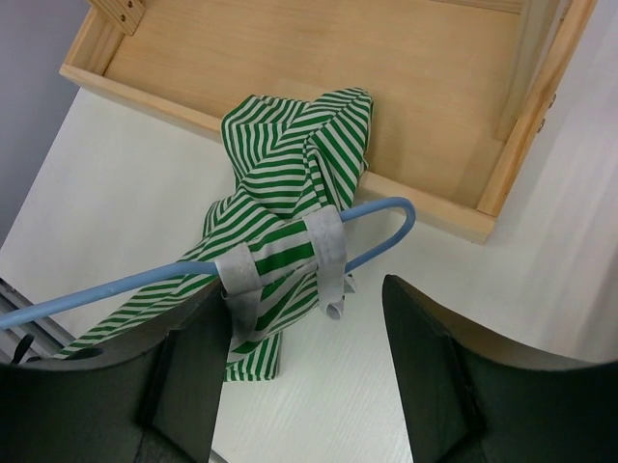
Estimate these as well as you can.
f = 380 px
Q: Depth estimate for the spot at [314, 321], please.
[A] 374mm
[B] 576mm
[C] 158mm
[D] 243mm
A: A
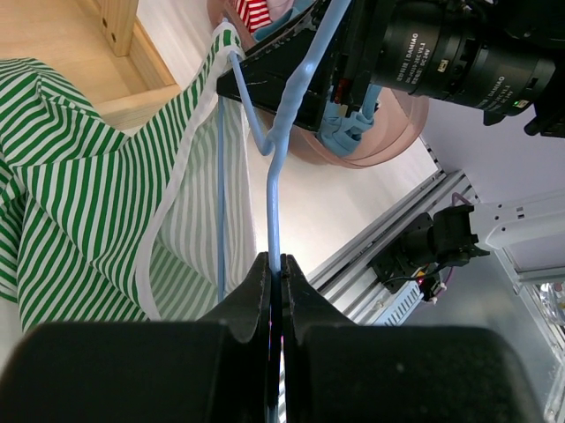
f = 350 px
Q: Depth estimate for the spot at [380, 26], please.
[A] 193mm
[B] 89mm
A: A
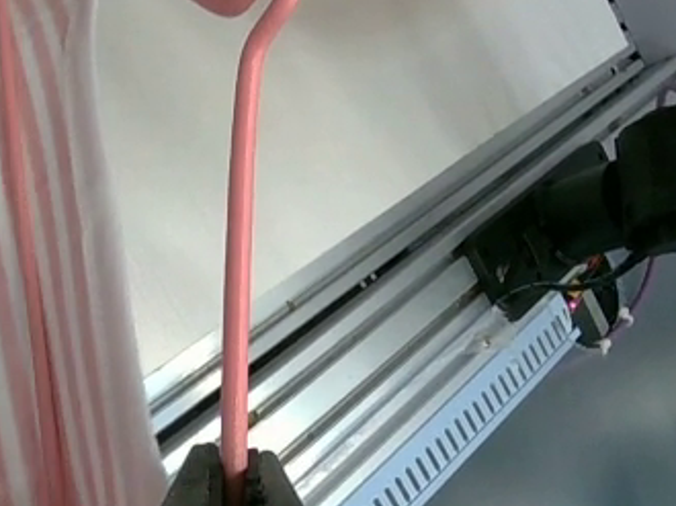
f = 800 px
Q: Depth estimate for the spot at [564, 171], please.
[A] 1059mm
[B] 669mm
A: B
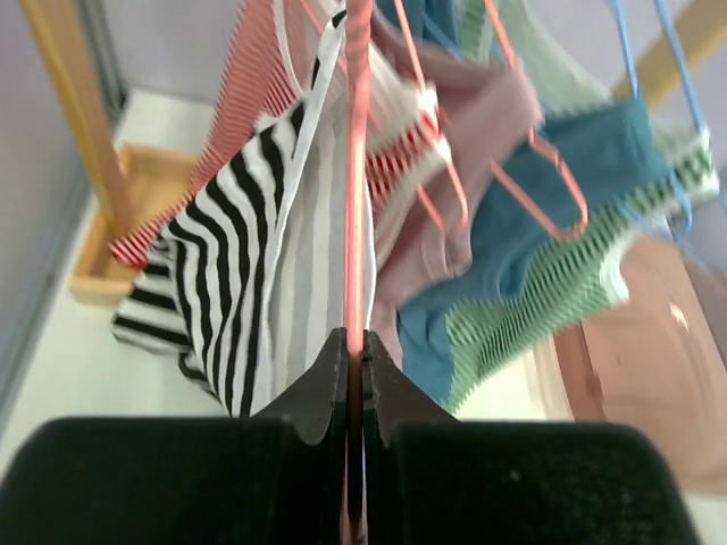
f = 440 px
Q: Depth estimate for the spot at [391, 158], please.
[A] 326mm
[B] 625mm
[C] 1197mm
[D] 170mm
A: A
